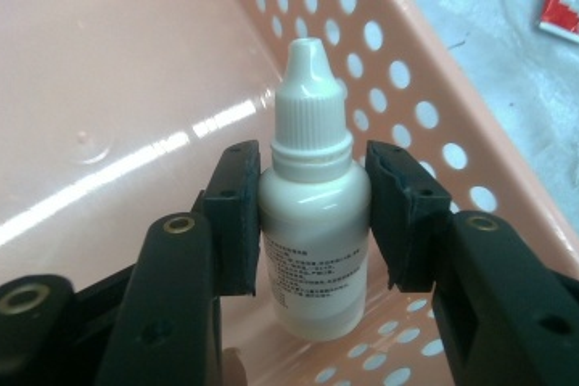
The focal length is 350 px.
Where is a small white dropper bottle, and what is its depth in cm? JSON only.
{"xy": [312, 217], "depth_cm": 9.2}
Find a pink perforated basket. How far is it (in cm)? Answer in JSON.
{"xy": [436, 127], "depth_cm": 10.5}
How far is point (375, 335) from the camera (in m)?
0.14
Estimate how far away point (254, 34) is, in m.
0.18
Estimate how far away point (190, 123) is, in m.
0.16
